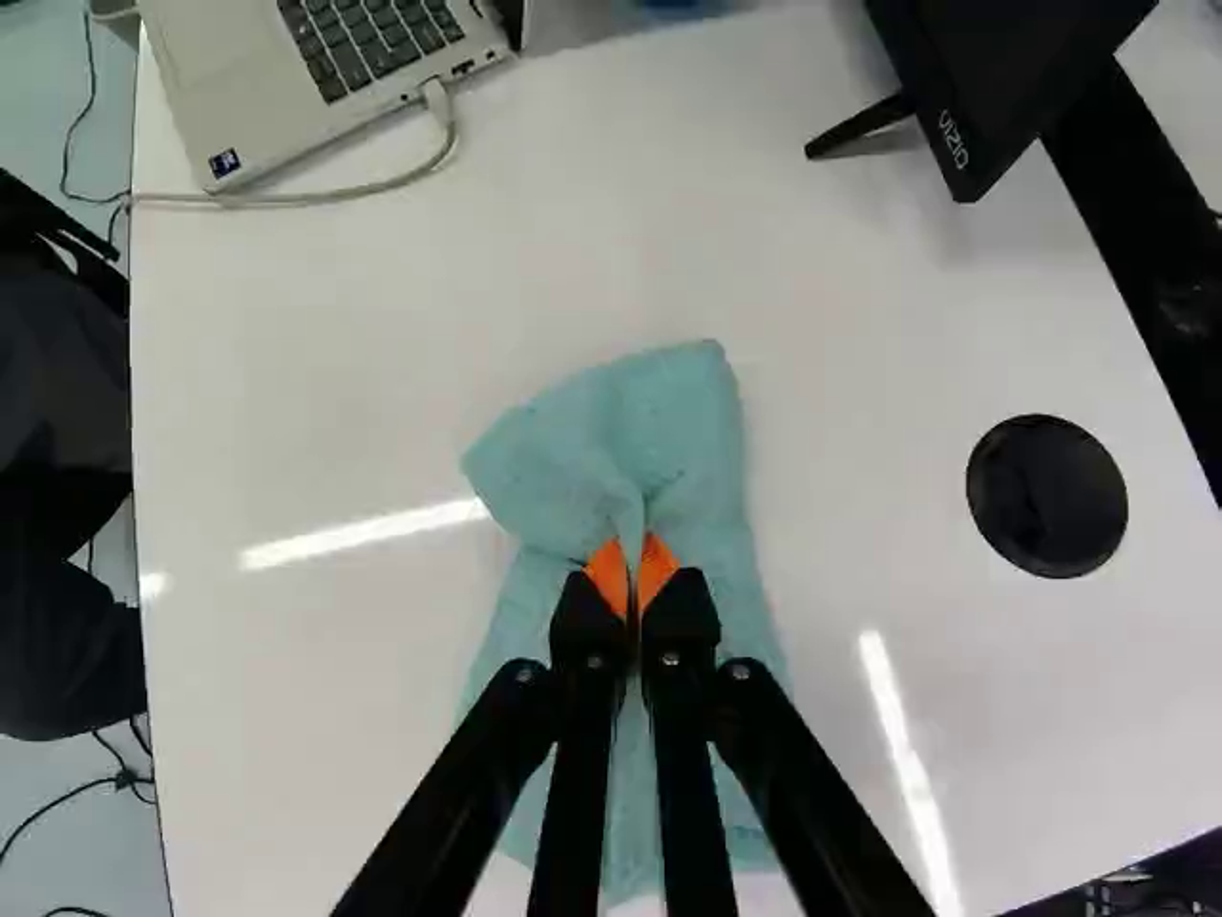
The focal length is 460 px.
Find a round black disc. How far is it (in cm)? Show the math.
Location: (1049, 501)
Edge pixels: (1047, 415), (1047, 577)
Size in the image = 577 - 415 = 162 px
Physical size ~ 9.0 cm
Distance from the camera = focal length * physical size / size in the image = 460 * 9.0 / 162 = 25.6 cm
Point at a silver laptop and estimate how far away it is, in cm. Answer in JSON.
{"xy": [327, 58], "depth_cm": 29.7}
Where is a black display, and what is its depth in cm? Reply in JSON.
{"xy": [993, 86], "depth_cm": 20.0}
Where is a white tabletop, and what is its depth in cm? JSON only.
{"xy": [289, 383], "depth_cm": 26.5}
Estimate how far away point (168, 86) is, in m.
0.297
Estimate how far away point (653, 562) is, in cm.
17.4
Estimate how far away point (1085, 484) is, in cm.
24.6
